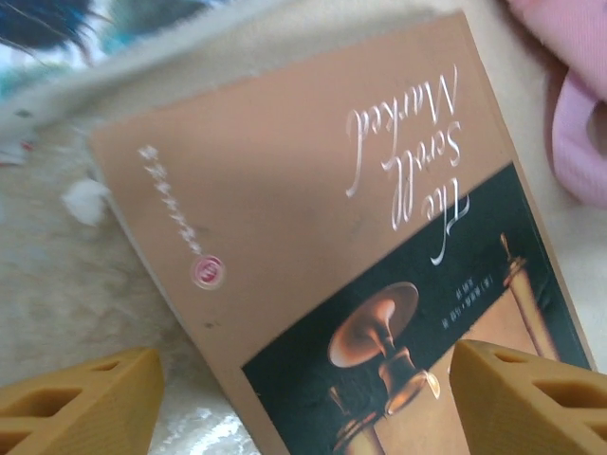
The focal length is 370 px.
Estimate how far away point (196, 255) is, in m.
0.089
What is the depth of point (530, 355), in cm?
7.9
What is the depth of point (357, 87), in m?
0.115
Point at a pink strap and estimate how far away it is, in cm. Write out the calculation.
Location: (580, 168)
Edges: (579, 80), (579, 199)
Size in the image = 199 - 80 = 119 px
Actual size ≈ 5.8 cm
Depth = focal length · actual size / size in the image = 370 · 5.8 / 119 = 18.0 cm
